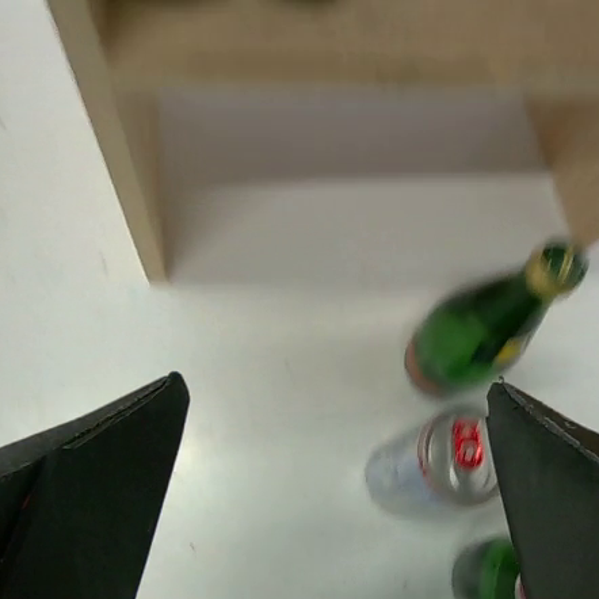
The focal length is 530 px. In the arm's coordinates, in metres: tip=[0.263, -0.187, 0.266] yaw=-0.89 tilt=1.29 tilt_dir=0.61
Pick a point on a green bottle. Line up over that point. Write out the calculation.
Green bottle: at (476, 332)
Where the gripper would land: (264, 487)
Error right in the picture ~ 0.110 m
Error up in the picture ~ 0.082 m
Picture right, in the arm's axes = (cos(yaw), sin(yaw)) = (cos(-0.89), sin(-0.89)) = (0.629, -0.777)
Picture up, in the arm's axes = (-sin(yaw), cos(yaw)) = (0.777, 0.629)
Move = error right * picture right + error up * picture up = 0.110 * (0.629, -0.777) + 0.082 * (0.777, 0.629) = (0.133, -0.034) m
New position = tip + move = (0.263, -0.187) + (0.133, -0.034) = (0.396, -0.221) m
Distance to move = sqrt(0.133**2 + (-0.034)**2) = 0.137 m
Lined up already (within 0.02 m)? 0.137 >= 0.02, so no
